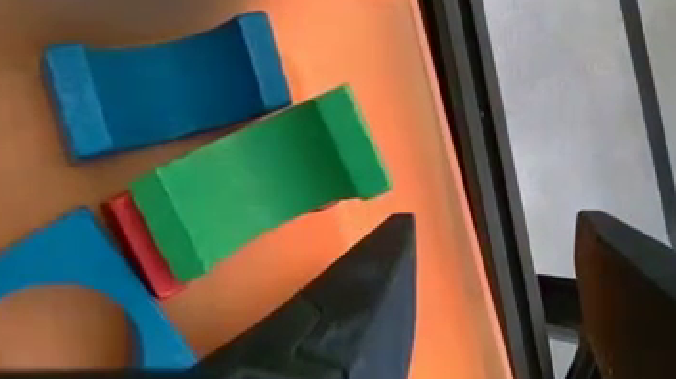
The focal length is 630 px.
the blue block seen at (138, 96) depth (from camera):
0.172 metres
the blue block seen at (138, 96) long side:
0.059 metres
estimated width of the blue block seen at (138, 96):
0.027 metres
